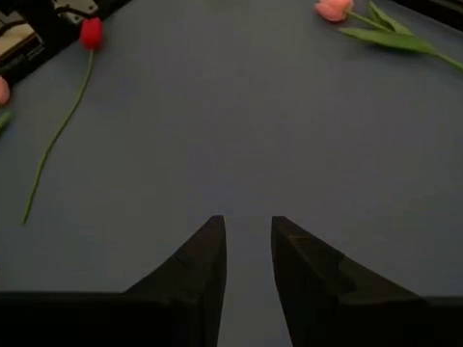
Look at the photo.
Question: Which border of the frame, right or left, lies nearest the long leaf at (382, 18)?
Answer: Right.

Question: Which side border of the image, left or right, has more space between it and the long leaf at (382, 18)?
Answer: Left.

